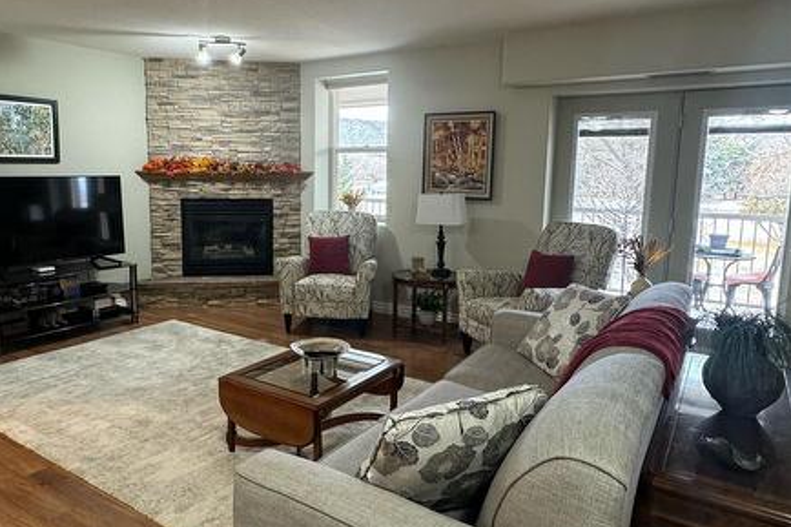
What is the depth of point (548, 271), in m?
4.041
